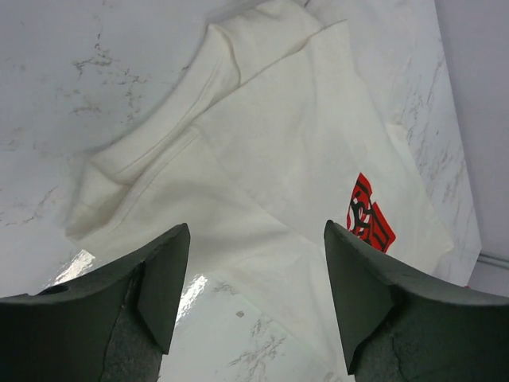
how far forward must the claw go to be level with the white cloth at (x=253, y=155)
About 136 mm.
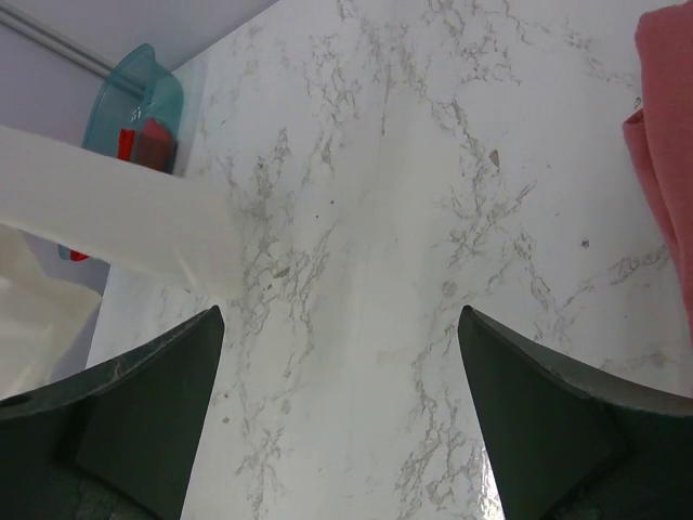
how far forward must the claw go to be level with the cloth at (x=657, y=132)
About 89 mm.
